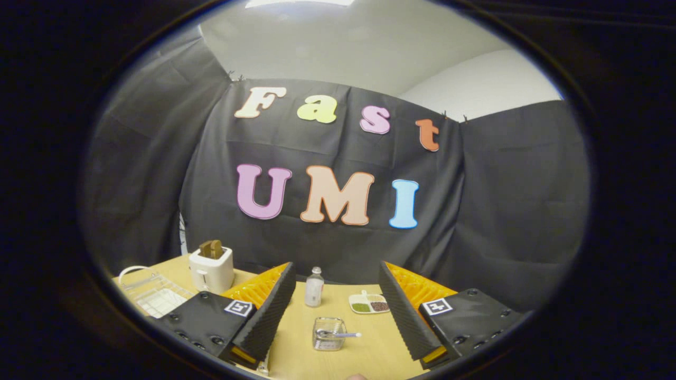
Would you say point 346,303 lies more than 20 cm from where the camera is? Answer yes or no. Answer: yes
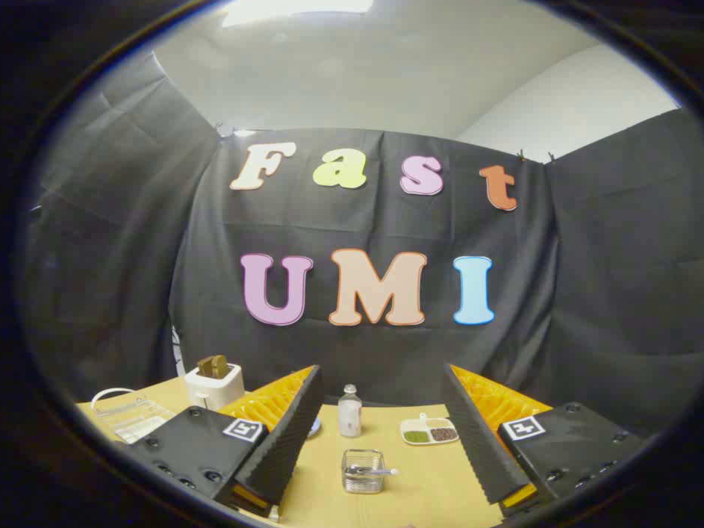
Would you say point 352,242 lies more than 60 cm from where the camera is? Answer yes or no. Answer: yes
